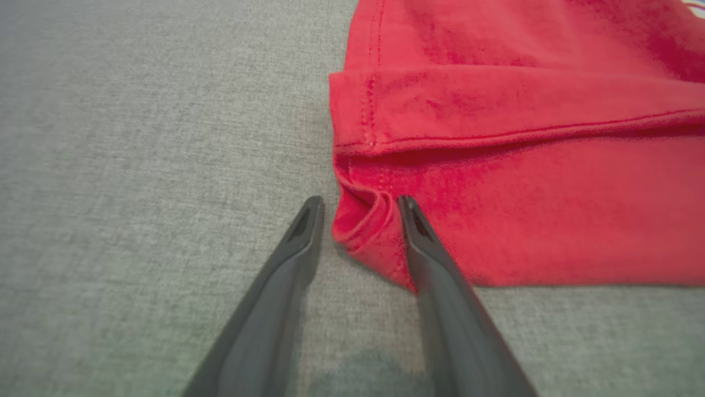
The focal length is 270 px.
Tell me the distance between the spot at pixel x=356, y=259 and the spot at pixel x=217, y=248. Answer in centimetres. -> 4.3
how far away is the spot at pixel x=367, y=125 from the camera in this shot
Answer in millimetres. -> 96
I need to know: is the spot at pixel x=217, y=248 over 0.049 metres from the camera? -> Yes.
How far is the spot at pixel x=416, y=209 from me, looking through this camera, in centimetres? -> 8.7
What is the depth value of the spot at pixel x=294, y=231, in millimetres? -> 81
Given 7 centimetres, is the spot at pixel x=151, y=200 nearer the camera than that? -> No.
